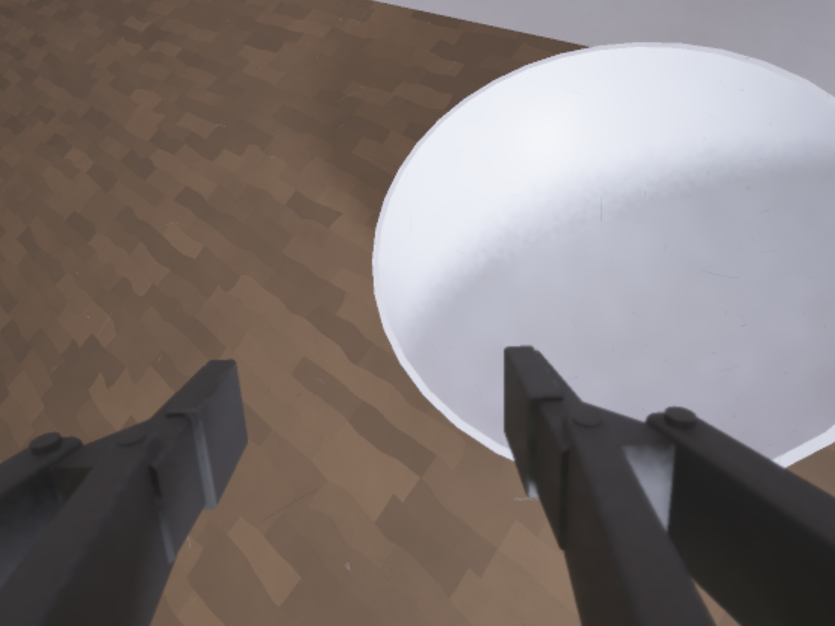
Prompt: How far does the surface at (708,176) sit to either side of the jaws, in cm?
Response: 15.3 cm to the right

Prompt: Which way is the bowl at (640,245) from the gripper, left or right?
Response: right

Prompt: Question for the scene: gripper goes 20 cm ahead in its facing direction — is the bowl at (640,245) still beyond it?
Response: no

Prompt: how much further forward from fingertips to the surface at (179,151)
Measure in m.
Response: 0.324 m

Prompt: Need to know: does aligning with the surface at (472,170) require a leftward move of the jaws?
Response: no

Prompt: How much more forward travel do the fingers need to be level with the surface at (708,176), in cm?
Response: 13.5 cm

